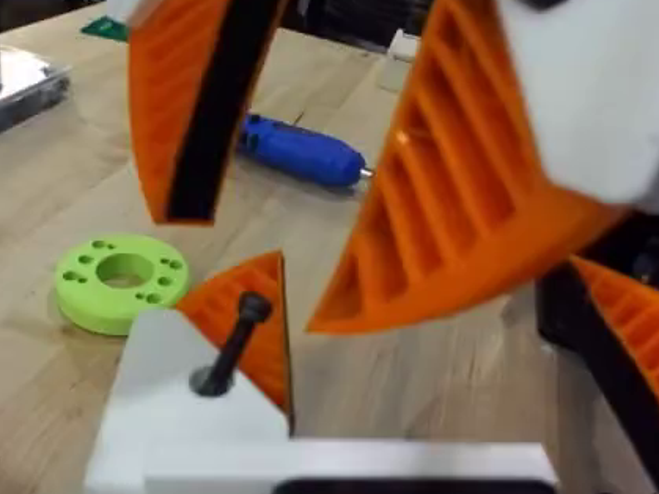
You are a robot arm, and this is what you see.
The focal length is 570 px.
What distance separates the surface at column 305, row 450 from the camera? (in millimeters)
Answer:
78 millimeters
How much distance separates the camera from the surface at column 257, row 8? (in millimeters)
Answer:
112 millimeters
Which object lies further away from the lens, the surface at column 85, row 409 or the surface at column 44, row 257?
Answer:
The surface at column 44, row 257
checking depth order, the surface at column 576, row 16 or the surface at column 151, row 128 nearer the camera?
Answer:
The surface at column 576, row 16
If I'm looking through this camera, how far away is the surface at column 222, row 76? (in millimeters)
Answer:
115 millimeters
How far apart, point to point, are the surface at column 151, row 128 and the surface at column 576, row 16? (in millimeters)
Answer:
88 millimeters
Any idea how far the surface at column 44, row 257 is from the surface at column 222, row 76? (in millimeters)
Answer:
338 millimeters
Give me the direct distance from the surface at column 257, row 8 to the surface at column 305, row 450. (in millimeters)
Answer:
82 millimeters
